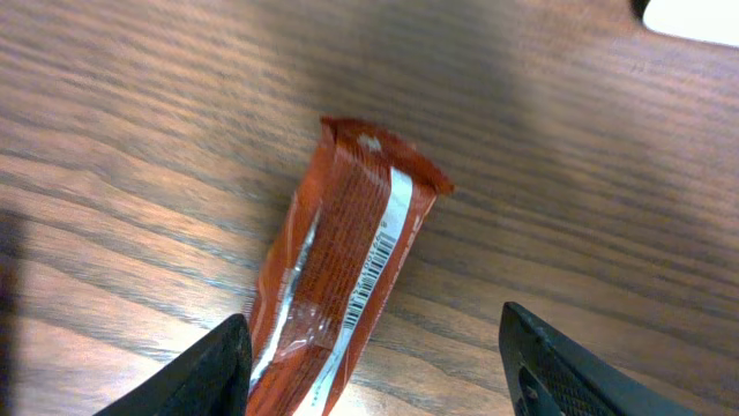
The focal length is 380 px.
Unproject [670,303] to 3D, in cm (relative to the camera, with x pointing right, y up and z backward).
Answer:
(12.3, -3.9, -15.0)

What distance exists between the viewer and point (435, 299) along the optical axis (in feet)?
0.453

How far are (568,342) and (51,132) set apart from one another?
166 millimetres

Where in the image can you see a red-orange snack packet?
(341, 272)

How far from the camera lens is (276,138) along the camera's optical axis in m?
0.137

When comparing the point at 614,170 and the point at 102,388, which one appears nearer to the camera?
the point at 102,388

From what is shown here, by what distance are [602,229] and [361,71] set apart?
115 mm

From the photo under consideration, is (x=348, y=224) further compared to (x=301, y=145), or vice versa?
(x=301, y=145)

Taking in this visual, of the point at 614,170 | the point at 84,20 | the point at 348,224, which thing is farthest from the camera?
the point at 614,170

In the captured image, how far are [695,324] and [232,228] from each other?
7.32 inches

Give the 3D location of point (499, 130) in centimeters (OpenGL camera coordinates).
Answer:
(5.3, 3.0, -14.9)

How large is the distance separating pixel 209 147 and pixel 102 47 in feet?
0.172

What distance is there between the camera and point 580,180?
0.496 ft

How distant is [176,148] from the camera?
132mm

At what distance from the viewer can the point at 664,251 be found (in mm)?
152

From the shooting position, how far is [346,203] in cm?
11.2

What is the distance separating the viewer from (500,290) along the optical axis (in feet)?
0.465

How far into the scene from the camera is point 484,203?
0.145m
